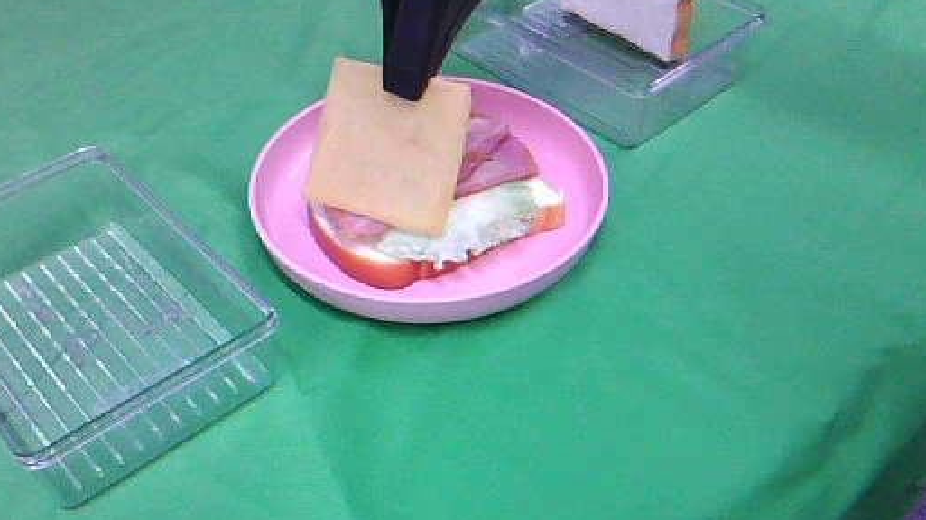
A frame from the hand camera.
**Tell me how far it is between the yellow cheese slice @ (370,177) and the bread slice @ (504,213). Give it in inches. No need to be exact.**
approx. 3 inches

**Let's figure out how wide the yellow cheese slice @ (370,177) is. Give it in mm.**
approx. 80 millimetres

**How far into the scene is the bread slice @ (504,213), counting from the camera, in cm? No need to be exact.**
approx. 51 centimetres

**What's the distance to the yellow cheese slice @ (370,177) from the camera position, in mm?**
approx. 487 millimetres

